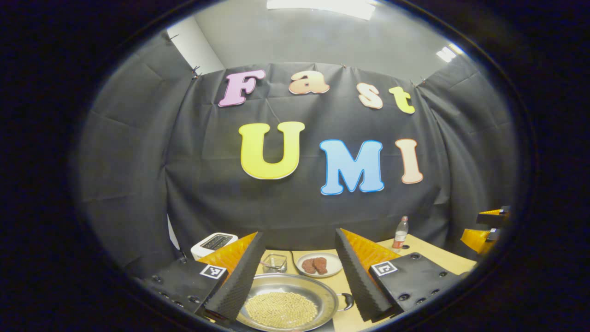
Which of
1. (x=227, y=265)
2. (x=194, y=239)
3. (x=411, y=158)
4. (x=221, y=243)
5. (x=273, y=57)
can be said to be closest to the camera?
(x=227, y=265)

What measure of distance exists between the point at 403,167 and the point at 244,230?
102.8cm

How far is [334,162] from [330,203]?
0.792 feet

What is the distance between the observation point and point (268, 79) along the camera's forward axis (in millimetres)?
847

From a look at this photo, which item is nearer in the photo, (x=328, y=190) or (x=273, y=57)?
(x=328, y=190)

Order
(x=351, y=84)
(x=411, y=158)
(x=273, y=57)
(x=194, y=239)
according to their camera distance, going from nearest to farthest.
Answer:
(x=194, y=239) < (x=411, y=158) < (x=351, y=84) < (x=273, y=57)

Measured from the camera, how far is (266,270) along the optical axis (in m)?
0.437

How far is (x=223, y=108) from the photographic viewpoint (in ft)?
2.593

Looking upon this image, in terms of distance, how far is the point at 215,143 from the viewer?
29.24 inches

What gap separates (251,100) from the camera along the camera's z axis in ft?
2.641

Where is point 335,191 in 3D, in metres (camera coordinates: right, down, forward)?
(0.212, 0.137, 0.731)

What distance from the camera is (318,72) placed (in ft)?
2.802

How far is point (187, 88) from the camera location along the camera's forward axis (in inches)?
31.07

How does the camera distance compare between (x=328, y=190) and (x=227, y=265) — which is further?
(x=328, y=190)

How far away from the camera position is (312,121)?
0.776 metres

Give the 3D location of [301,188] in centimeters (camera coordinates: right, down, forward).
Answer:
(3.2, 11.7, 72.9)

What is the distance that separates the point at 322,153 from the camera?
748mm

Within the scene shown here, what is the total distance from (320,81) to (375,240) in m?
1.207

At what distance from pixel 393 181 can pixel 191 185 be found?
117.9cm

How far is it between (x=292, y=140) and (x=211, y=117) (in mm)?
548

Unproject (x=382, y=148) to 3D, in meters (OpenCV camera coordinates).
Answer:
(0.512, -0.127, 0.746)

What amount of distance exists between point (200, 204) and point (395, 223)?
1164 mm

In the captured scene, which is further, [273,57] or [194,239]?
[273,57]
